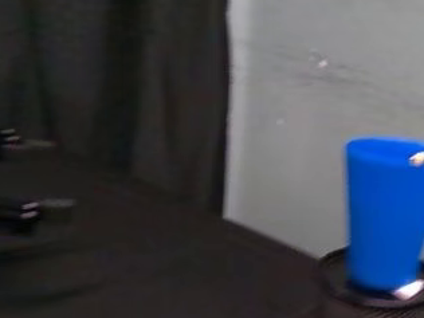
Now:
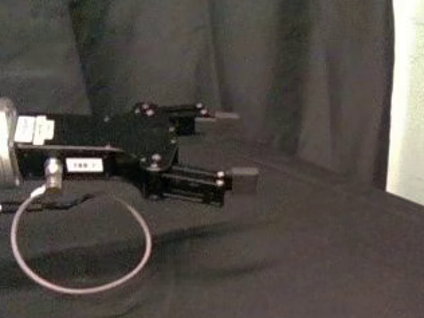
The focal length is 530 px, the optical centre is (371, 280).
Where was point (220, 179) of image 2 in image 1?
[30, 210]
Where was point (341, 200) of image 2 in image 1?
[170, 222]
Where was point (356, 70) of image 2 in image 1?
[192, 88]
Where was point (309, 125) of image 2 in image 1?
[142, 139]
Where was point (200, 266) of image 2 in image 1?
[11, 292]
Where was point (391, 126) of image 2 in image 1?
[229, 145]
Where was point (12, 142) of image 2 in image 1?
out of view
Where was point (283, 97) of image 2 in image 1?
[113, 110]
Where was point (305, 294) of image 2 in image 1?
out of view
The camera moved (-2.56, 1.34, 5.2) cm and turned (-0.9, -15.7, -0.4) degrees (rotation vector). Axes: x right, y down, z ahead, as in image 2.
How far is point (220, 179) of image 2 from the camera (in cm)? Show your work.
Same point in image 1: (30, 210)
Lens distortion: too large to triangulate
Depth by eye ≈ 36.5 cm
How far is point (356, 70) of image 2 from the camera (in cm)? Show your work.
Same point in image 1: (192, 88)
Lens distortion: small
With the camera's turn undone = (192, 88) rotated by (0.9, 15.7, 0.4) degrees = (344, 88)
Parallax in y = 88 - 70 = 18 px
Pixels from centre = 88 - 280 = -192 px
Depth = (focal length × move down - pixels from centre × move ahead) / parallax = (530 × 1.34 - (-192) × 5.2) / 18 = (710.2 - (-998.4)) / 18 = 1708.6 / 18 = 94.9 cm
